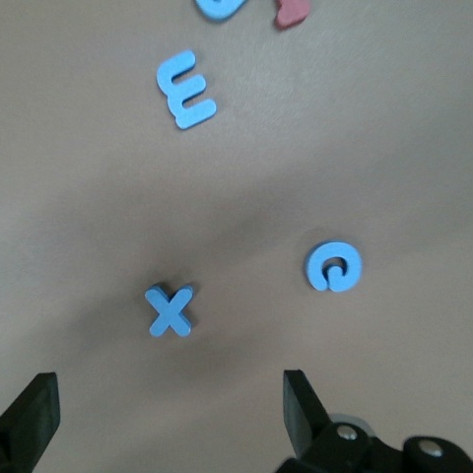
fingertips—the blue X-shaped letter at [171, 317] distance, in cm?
7.6
